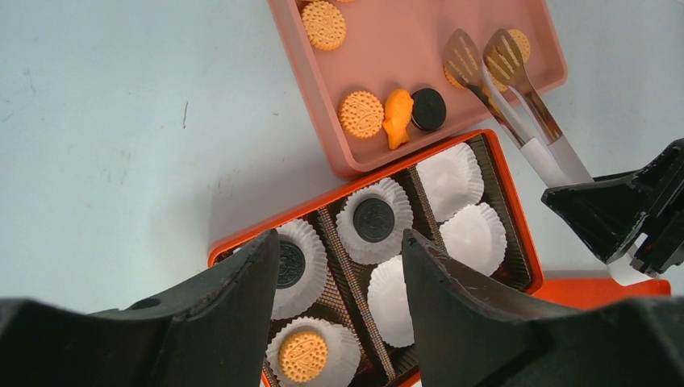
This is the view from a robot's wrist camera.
[request] To line the gripper up with the pink tray located at (385, 60) along the image's horizontal axis, should it move left or right?
[reply] right
[request] For the gripper to distance itself from the black cookie located at (373, 214), does it need to move left or right?
[reply] left
[request] Gripper fingertips to the orange cookie located at (362, 112), straight line: more than 0.55 metres? Reply YES or NO.
[reply] NO
[request] quick one: in the image, would the black cookie located at (373, 214) go down or up to get to the pink tray located at (385, 60)?
[reply] up
